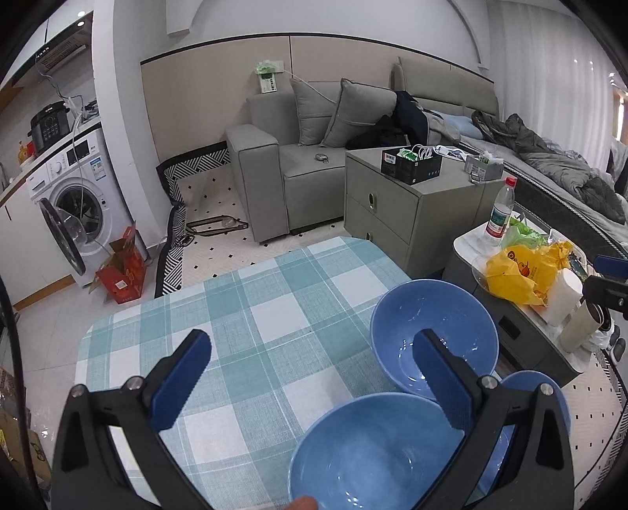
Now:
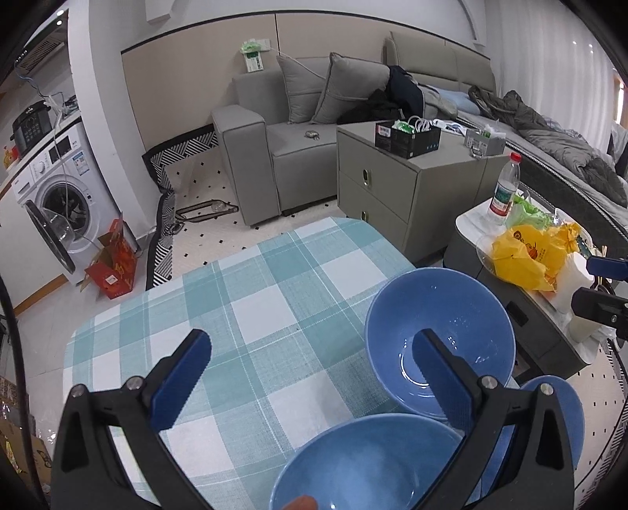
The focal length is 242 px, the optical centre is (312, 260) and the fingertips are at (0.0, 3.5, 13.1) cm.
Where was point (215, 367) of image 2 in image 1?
[235, 362]
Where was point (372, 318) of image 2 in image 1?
[375, 322]
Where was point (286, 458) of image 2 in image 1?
[297, 442]
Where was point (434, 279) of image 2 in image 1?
[429, 290]
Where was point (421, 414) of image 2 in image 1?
[421, 396]
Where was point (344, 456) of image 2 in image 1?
[349, 437]
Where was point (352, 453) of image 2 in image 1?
[356, 434]
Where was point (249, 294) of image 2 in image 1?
[266, 301]
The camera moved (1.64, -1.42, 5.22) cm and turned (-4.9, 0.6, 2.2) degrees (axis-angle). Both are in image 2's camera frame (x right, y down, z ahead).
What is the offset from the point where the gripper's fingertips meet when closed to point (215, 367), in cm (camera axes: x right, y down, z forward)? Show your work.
Match in image 1: (235, 362)
Lens distortion: too large to triangulate
Depth ≈ 27.6 cm
Right of the camera ≈ -12.6 cm
Down from the camera ≈ 13.9 cm
From the fingertips = (right, down, depth) - fingertips = (-12.6, 13.9, 27.6) - (0.0, 3.5, 13.1) = (-12.6, 10.4, 14.5) cm
Between the fingers? no
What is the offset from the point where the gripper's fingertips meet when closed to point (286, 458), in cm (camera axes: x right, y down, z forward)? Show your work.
Match in image 1: (297, 442)
Lens distortion: too large to triangulate
Depth ≈ 19.6 cm
Right of the camera ≈ -2.8 cm
Down from the camera ≈ 21.5 cm
From the fingertips = (right, down, depth) - fingertips = (-2.8, 21.5, 19.6) - (0.0, 3.5, 13.1) = (-2.8, 18.0, 6.5) cm
Between the fingers? no
